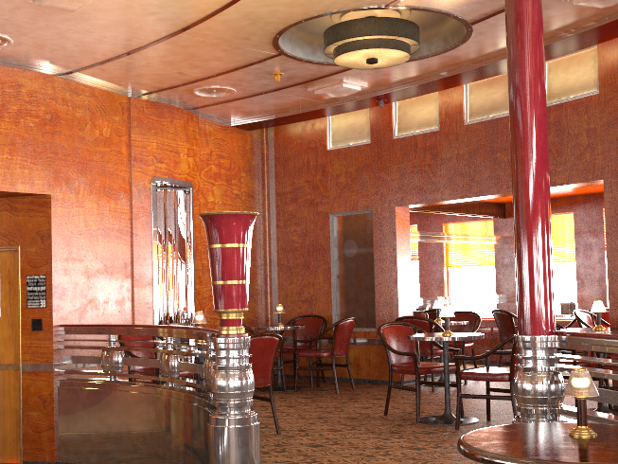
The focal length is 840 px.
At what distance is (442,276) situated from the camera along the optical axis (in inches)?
418

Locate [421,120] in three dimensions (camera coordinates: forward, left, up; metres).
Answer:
(9.55, -1.27, 1.25)

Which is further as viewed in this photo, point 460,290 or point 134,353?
point 460,290

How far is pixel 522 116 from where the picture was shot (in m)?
4.72

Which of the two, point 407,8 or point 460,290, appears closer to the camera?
point 407,8

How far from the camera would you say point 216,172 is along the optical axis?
32.7ft

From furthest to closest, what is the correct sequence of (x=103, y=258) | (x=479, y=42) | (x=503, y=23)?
(x=103, y=258), (x=479, y=42), (x=503, y=23)

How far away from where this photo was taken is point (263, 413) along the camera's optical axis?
7.70 m

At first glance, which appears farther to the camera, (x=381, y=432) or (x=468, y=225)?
(x=468, y=225)

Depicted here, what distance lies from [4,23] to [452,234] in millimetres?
6331

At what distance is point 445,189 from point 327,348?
2.21 meters

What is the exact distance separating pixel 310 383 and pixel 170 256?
216 centimetres

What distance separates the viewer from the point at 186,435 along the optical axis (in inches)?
246

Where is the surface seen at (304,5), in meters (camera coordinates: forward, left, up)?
(6.16, 0.04, 1.65)

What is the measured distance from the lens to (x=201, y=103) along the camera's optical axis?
30.4ft

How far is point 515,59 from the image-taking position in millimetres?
4759

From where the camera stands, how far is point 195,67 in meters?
7.77

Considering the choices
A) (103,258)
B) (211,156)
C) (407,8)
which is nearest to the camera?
(407,8)

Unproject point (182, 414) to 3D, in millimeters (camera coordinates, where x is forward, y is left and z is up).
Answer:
(6334, 965, -1386)

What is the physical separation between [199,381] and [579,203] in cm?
658

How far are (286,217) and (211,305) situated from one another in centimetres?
170

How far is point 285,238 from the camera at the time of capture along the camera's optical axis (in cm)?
1078

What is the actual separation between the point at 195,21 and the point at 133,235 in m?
2.81
